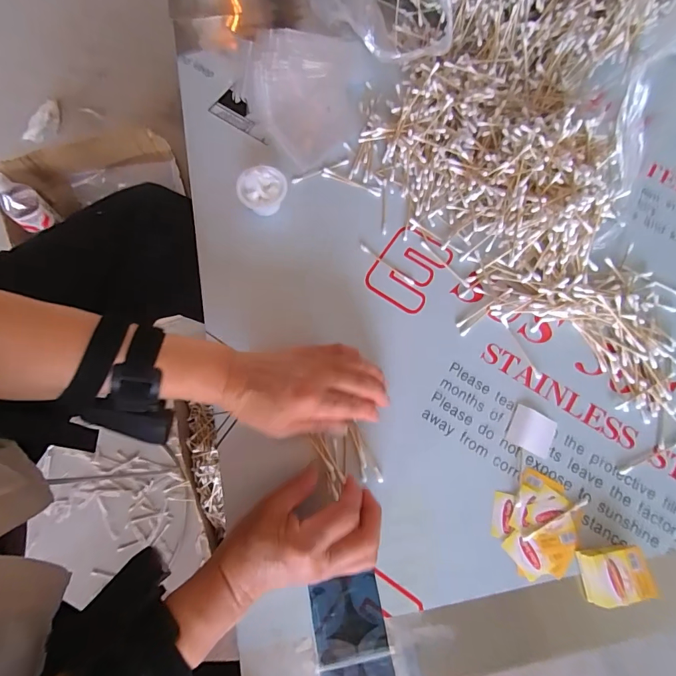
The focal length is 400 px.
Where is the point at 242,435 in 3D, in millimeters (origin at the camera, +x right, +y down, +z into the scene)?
(-95, 97, 395)

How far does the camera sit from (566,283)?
1.352 feet

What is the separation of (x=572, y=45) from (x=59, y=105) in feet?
3.823

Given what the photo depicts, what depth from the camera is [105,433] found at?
80.0 cm

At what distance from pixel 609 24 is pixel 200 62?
47.9 cm

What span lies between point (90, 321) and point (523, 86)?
1.792 ft

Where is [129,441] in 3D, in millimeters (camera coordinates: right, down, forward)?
(-422, 209, 805)

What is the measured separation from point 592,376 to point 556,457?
0.306 ft

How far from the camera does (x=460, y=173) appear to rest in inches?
17.59

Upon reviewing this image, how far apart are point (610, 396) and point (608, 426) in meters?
0.030

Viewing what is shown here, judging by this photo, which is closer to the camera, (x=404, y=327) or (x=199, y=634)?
(x=199, y=634)

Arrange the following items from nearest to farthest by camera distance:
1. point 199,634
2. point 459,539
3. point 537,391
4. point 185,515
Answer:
point 199,634 < point 459,539 < point 537,391 < point 185,515

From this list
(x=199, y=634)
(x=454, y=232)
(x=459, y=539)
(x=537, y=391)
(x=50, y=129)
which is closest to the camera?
(x=199, y=634)

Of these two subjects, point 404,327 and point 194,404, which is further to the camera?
point 194,404

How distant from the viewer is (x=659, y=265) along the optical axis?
44.7 cm

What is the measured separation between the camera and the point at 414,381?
0.406 meters

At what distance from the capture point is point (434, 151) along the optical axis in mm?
454

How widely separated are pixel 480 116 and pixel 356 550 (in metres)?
0.479

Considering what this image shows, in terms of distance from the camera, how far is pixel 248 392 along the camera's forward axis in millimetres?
327

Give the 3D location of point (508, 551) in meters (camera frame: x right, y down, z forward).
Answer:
(0.154, 0.193, 0.359)

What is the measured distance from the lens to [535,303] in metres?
0.416

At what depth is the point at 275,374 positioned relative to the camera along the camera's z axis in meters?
0.334

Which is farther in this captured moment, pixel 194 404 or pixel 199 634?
pixel 194 404
